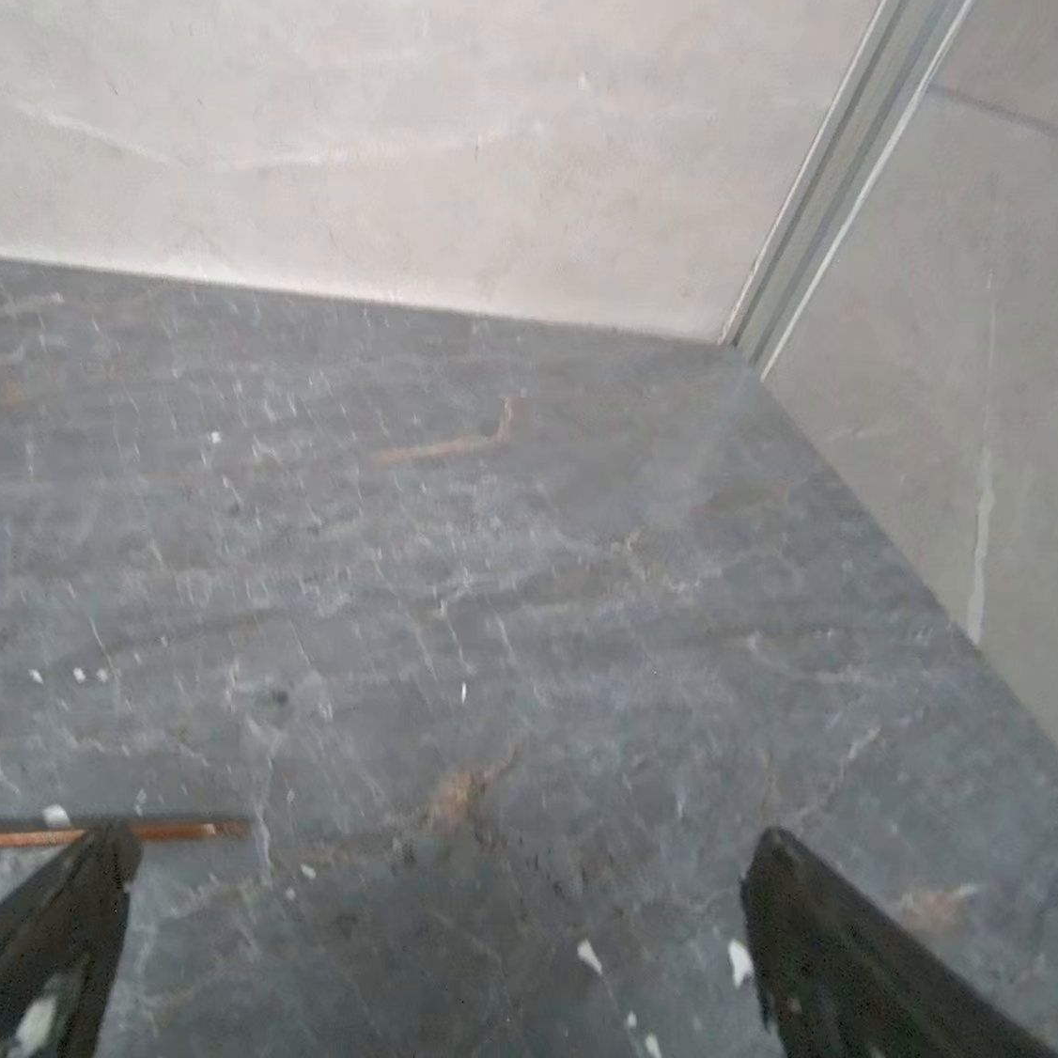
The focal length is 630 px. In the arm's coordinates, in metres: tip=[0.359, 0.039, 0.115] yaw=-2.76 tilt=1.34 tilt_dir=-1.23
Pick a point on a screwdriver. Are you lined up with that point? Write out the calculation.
Screwdriver: at (16, 837)
Going straight down, the gripper lands at: (367, 1040)
Gap right in the image ≈ -0.102 m
Gap up in the image ≈ 0.040 m
Image right, in the arm's axes = (cos(yaw), sin(yaw)) = (cos(-2.76), sin(-2.76)) = (-0.928, -0.372)
Image up, in the arm's axes = (-sin(yaw), cos(yaw)) = (0.372, -0.928)
Move = gap right × image right + gap up × image up = -0.102 × (-0.928, -0.372) + 0.040 × (0.372, -0.928) = (0.110, 0.001) m
New position = tip + move = (0.359, 0.039) + (0.110, 0.001) = (0.469, 0.040) m
Length of the move = √(0.110² + 0.001²) = 0.110 m
Lined up (within 0.02 m)? 0.110 ≥ 0.02, so no
